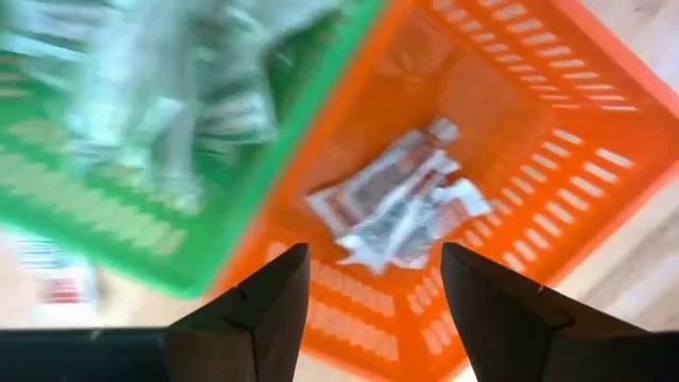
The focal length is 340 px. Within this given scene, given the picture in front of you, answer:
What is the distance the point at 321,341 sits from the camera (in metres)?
0.15

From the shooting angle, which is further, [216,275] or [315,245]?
[315,245]

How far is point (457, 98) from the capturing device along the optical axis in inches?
6.00

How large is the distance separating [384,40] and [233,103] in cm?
6.0

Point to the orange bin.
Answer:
(552, 159)

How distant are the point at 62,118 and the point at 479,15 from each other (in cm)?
16.2

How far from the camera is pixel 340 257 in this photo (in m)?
0.18

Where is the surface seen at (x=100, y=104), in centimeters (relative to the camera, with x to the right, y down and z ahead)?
(-7.7, -2.9, 10.8)

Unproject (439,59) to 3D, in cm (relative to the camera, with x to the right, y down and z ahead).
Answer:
(4.1, -5.7, 14.5)

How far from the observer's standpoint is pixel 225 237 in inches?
4.55

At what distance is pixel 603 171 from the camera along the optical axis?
0.13m

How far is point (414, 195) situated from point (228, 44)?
9.8cm

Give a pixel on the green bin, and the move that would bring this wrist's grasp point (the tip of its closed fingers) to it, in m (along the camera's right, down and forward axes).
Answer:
(128, 227), offset (-0.090, -0.007, 0.018)

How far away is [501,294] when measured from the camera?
0.07m

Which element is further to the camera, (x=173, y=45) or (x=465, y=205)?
(x=465, y=205)

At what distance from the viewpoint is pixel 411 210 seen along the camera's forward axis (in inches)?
6.26

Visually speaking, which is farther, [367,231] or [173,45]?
[367,231]

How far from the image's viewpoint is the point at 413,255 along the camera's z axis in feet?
0.58

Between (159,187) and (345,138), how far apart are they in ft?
0.26
